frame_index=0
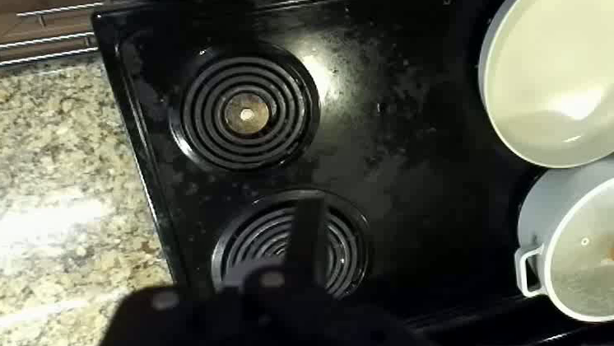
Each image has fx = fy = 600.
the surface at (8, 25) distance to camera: 49.9 inches
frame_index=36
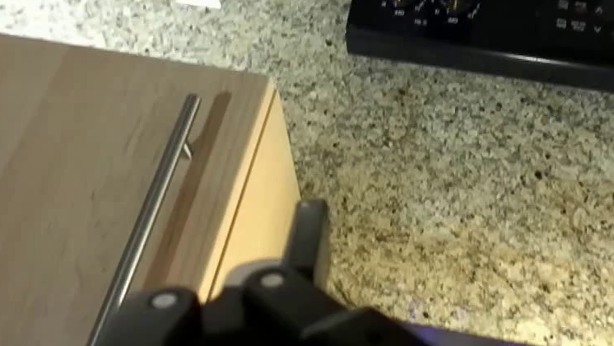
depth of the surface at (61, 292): 17.5 inches
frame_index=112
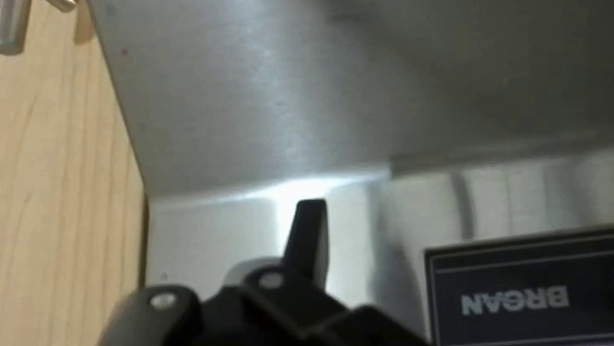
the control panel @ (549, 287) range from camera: 6.5 inches
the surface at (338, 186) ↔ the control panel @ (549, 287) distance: 2.9 inches
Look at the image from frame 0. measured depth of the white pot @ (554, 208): 32.2 inches
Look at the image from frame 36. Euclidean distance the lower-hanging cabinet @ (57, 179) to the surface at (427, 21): 20.4 inches
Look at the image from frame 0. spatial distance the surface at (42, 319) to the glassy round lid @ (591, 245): 31.1 inches
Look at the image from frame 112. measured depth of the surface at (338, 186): 7.8 inches
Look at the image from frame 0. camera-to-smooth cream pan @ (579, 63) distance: 32.2 inches
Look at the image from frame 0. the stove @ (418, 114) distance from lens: 32.2 inches
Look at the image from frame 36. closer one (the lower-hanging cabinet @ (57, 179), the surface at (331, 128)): the lower-hanging cabinet @ (57, 179)
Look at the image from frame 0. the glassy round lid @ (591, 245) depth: 33.2 inches
